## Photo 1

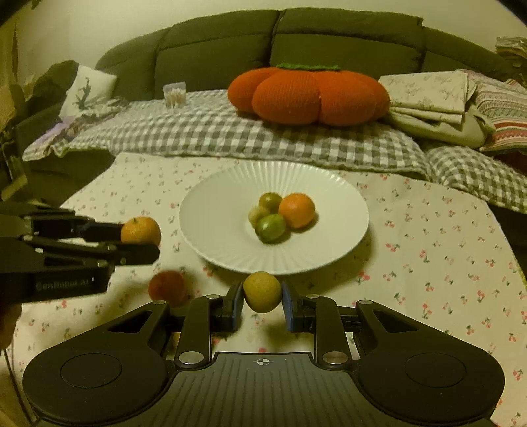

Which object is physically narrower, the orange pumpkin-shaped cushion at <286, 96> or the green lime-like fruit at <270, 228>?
The green lime-like fruit.

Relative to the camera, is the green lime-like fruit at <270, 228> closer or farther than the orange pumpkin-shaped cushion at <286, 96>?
Closer.

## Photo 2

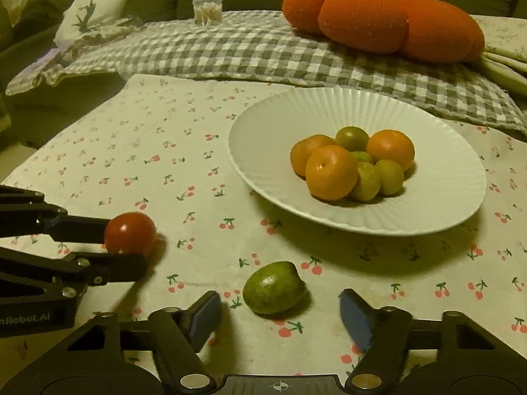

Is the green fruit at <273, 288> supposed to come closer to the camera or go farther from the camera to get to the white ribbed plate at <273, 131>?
Farther.

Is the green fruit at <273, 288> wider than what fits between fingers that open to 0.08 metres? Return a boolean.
False

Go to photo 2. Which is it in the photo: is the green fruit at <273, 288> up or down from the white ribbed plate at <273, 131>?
Down.

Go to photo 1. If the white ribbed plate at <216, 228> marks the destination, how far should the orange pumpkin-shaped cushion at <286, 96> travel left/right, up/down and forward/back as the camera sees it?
Left: 0.09 metres, down: 0.23 metres, back: 0.12 metres.

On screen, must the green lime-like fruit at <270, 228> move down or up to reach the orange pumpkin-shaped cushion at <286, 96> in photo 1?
Up.

